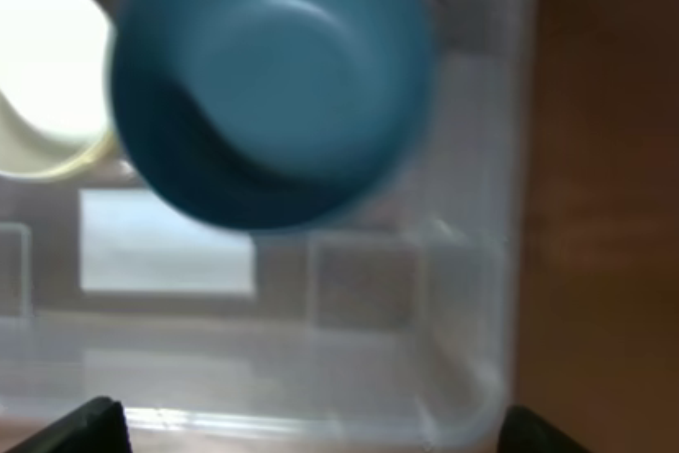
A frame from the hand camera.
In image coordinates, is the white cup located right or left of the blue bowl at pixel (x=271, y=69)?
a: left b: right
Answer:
a
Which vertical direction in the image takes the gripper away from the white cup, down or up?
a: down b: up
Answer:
a
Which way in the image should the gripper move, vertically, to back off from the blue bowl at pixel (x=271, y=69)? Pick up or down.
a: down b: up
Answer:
a
